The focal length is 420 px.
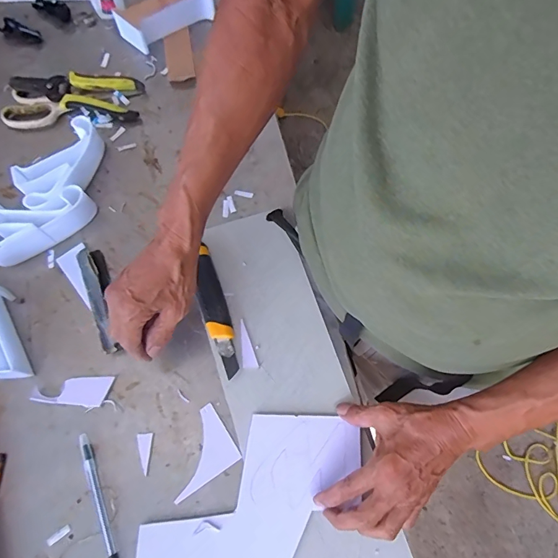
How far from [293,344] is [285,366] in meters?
0.028

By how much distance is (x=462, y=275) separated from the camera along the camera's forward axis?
0.278 meters

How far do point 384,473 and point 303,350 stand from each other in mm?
167

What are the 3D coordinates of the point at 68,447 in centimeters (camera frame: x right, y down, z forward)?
(-23.5, 18.9, 47.0)

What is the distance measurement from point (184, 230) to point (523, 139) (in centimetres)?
29.1

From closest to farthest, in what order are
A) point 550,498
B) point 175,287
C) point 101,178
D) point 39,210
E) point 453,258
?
point 453,258, point 175,287, point 39,210, point 101,178, point 550,498

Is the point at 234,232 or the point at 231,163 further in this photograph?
the point at 234,232

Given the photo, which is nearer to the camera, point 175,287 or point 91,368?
point 175,287

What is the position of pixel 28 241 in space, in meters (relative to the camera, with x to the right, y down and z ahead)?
(-0.305, -0.045, 0.532)

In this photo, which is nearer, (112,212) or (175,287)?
(175,287)

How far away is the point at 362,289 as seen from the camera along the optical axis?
1.127ft

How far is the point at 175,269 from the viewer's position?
411 mm

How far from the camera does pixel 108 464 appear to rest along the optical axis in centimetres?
46.2

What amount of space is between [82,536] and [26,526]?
6.0cm

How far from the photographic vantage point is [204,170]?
15.83 inches

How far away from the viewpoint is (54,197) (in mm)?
538

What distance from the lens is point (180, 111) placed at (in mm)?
625

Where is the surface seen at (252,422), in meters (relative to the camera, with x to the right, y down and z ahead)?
(-0.030, 0.161, 0.464)

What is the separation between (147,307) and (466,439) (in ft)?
1.070

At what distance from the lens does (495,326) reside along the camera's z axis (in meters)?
0.300

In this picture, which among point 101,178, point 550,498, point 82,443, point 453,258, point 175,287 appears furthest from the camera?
point 550,498

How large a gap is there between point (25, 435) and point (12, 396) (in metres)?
0.049

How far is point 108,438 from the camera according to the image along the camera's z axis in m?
0.473
